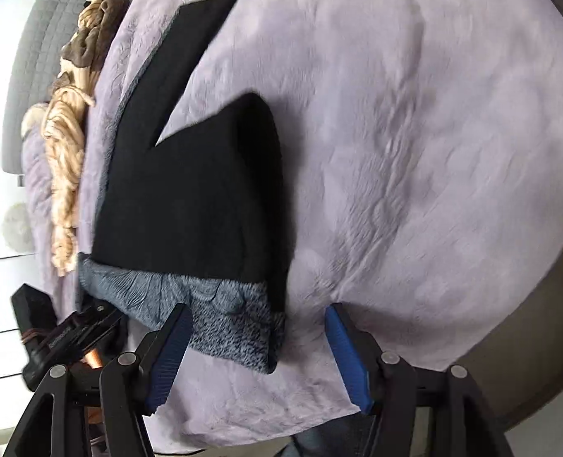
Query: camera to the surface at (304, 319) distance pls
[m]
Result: 0.136 metres
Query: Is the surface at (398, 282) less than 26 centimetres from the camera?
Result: Yep
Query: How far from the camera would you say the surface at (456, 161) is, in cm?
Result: 10.0 centimetres
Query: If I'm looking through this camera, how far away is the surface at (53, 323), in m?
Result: 0.182 metres
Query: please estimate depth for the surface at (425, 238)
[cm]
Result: 11.1 centimetres
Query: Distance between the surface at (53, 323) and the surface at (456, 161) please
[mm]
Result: 371 millimetres
